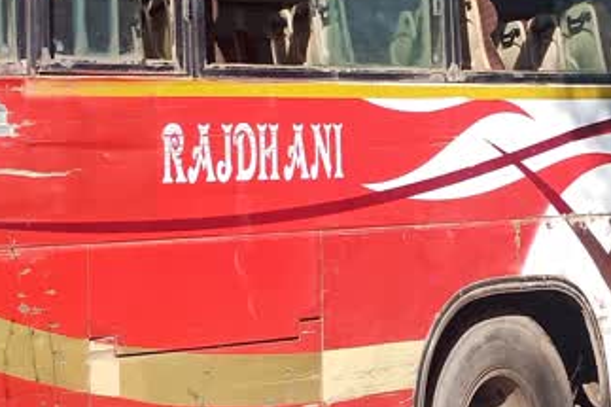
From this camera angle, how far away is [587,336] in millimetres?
8312

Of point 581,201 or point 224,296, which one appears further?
point 581,201

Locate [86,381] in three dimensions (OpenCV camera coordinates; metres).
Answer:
(-0.89, 0.73, 6.37)

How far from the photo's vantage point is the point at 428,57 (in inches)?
300

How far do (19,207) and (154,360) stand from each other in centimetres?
88

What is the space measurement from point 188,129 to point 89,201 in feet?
1.86

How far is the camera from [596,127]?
8.22m

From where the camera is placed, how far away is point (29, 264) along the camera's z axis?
20.5 ft

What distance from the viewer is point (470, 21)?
7988 mm

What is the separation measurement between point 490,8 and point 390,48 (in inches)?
40.3

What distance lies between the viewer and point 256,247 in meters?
6.86

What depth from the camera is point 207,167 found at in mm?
6745

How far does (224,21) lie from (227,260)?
1.13 m

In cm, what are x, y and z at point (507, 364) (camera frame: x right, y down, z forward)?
(107, 85, 798)

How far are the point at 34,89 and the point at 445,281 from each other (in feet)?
7.76

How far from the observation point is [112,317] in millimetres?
6434

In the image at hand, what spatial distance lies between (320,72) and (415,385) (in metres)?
1.60

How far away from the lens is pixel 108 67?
21.4 ft

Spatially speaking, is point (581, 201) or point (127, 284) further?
point (581, 201)

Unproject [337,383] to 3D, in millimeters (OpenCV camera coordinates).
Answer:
(152, 839, 7123)
